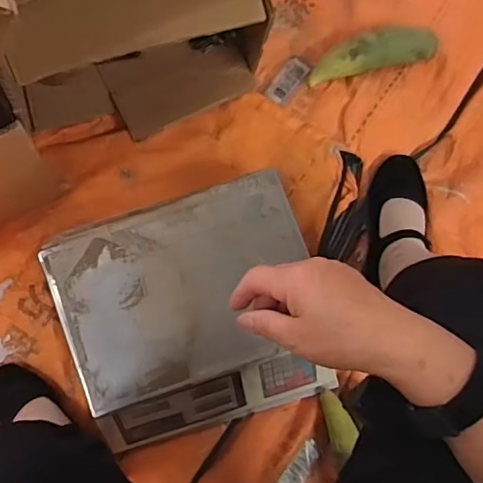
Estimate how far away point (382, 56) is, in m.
0.766
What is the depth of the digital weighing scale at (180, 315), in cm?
72.4
